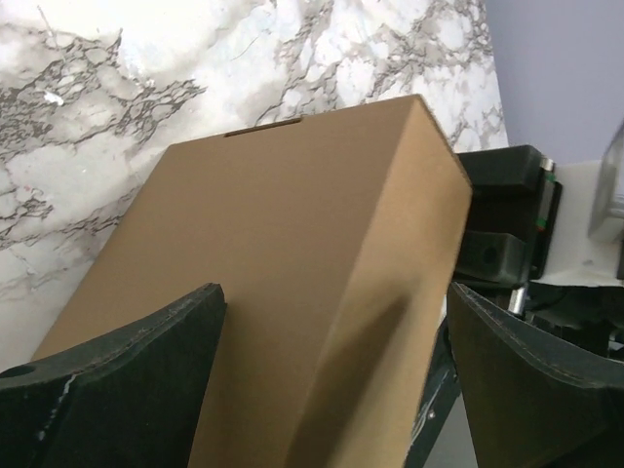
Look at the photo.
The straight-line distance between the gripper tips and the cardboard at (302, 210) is 33 mm.
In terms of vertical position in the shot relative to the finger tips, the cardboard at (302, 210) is further up.
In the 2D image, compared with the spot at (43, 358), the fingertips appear higher.
